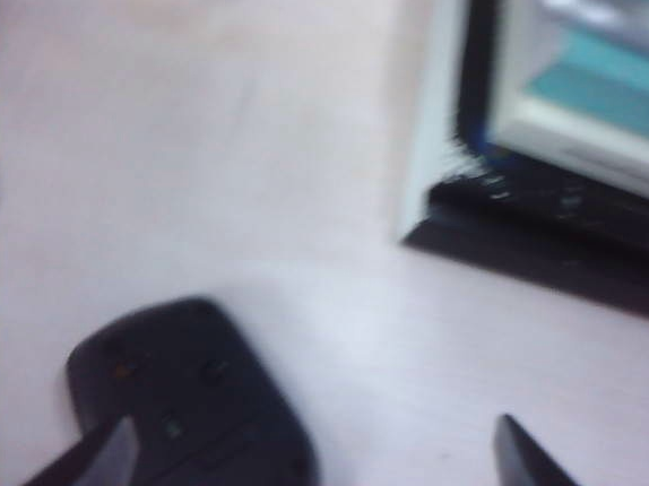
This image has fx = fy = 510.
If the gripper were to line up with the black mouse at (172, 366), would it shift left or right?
Left.
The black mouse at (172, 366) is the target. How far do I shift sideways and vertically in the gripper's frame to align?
Left 5.4 cm, then down 4.7 cm.
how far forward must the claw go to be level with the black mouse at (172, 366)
5.9 cm.
